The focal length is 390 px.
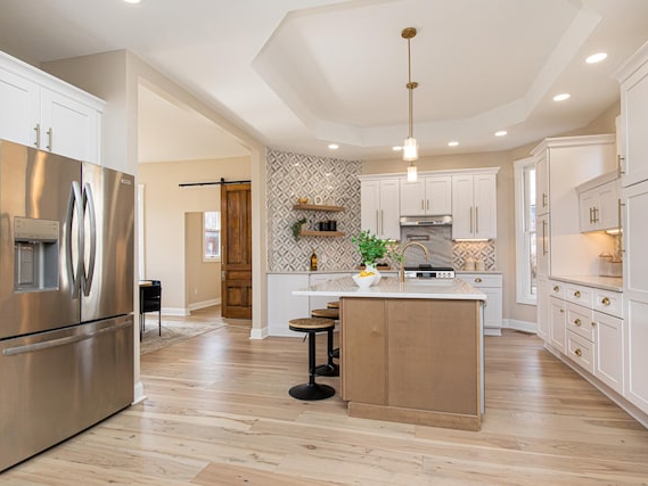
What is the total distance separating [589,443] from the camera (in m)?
2.41

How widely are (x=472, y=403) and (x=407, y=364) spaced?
1.57 feet

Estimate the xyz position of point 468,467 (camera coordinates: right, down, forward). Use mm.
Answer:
(803, 1245, 2142)

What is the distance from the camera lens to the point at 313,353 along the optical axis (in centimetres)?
331

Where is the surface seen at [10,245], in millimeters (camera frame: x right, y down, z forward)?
(-1708, 12, 2108)

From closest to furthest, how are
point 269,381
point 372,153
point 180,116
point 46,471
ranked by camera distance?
1. point 46,471
2. point 269,381
3. point 180,116
4. point 372,153

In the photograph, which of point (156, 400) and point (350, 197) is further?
point (350, 197)

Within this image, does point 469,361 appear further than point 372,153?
No

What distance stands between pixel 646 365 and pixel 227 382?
10.5 ft

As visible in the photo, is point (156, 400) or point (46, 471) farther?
point (156, 400)

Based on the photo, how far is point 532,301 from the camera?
5644mm

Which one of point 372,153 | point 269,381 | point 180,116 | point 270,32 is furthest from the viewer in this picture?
point 372,153

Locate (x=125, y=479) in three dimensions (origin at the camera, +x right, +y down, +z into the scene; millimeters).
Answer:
(-1053, 1259, 2055)

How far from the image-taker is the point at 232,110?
4.29m

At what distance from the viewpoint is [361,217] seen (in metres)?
6.26

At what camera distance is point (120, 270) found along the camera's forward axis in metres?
2.83

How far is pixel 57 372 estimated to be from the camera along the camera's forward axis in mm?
2358

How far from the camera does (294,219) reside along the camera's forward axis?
19.9 feet

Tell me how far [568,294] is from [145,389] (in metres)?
4.09

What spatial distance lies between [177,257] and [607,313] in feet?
22.4

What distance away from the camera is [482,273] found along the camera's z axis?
5653 millimetres

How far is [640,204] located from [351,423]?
243cm

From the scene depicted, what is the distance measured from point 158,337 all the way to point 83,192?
3519mm
